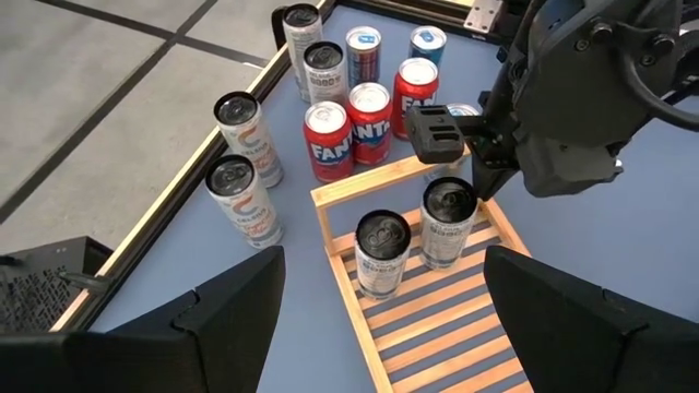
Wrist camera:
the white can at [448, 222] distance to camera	0.35 m
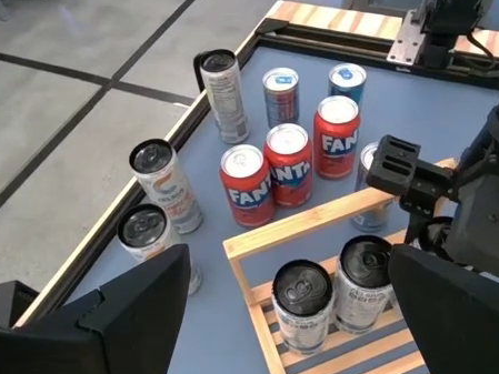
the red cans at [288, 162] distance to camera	0.46 m
